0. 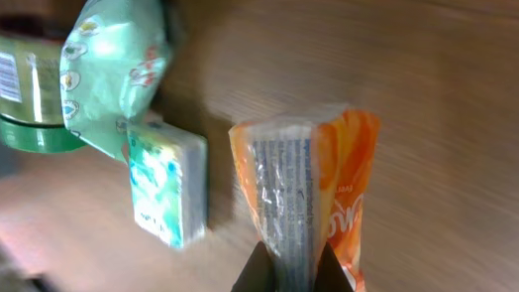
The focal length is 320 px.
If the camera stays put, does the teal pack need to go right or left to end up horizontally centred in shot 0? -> right
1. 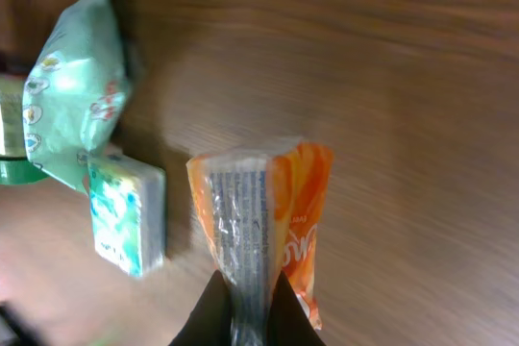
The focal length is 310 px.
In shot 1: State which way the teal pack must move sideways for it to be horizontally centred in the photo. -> right
